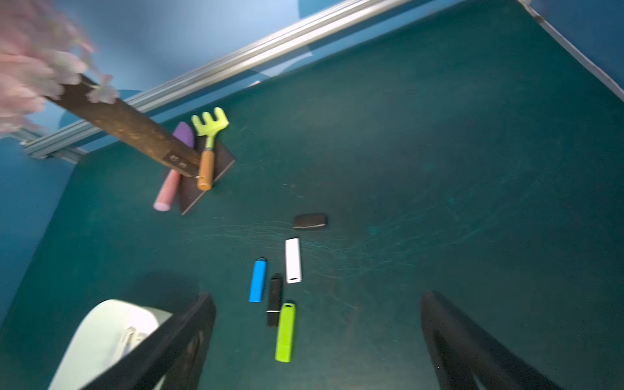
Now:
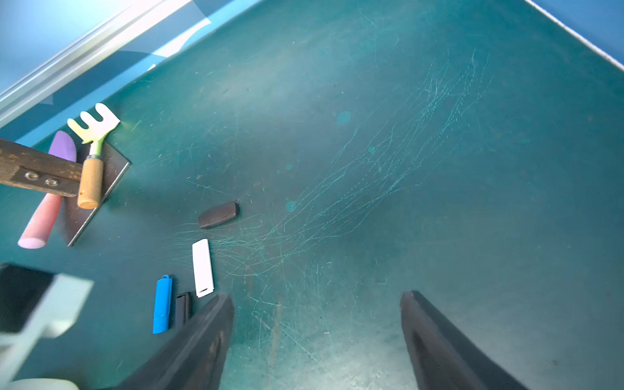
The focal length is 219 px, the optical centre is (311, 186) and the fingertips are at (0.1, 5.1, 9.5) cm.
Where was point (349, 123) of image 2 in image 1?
[432, 173]
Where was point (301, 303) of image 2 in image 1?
[375, 311]
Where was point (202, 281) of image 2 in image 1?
[293, 271]
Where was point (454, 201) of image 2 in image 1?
[524, 264]
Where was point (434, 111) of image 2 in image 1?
[515, 181]
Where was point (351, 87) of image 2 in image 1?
[437, 142]
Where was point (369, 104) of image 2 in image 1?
[453, 160]
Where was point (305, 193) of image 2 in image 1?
[386, 223]
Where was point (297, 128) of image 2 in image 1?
[383, 165]
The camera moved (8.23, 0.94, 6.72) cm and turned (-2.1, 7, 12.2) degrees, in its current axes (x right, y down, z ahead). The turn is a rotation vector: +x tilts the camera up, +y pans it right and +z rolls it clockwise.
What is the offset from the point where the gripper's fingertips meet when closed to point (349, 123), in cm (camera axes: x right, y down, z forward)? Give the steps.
Same point in image 1: (432, 173)
Lens distortion: small
With the camera's turn undone = (432, 173) rotated by (2.1, -7, -12.2) degrees = (394, 145)
Shift in x = 394 - 349 = 45 px
Pixels from centre = 394 - 311 = 83 px
Depth = (focal length * move right - pixels from centre * move ahead) / shift = (219 * 8.23 - 83 * 6.72) / 45 = (1802.37 - 557.76) / 45 = 1244.61 / 45 = 27.7 cm
Right of the camera ~ 4.9 cm
Down from the camera ~ -7.4 cm
Offset = (right, down, depth) - fingertips = (4.9, -7.4, 27.7) - (0.1, 5.1, 9.5) = (4.8, -12.5, 18.2) cm
Between the fingers? no
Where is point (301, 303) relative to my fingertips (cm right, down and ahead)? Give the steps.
Same point in image 1: (375, 311)
Lens distortion: small
With the camera's turn undone = (375, 311) rotated by (2.1, -7, -12.2) degrees = (369, 284)
Shift in x = 369 - 301 = 68 px
Pixels from centre = 369 - 311 = 58 px
Depth = (focal length * move right - pixels from centre * move ahead) / shift = (219 * 8.23 - 58 * 6.72) / 68 = (1802.37 - 389.76) / 68 = 1412.61 / 68 = 20.8 cm
Right of the camera ~ -0.9 cm
Down from the camera ~ 10.3 cm
Offset = (right, down, depth) - fingertips = (-0.9, 10.3, 20.8) - (0.1, 5.1, 9.5) = (-1.0, 5.2, 11.3) cm
Between the fingers? no
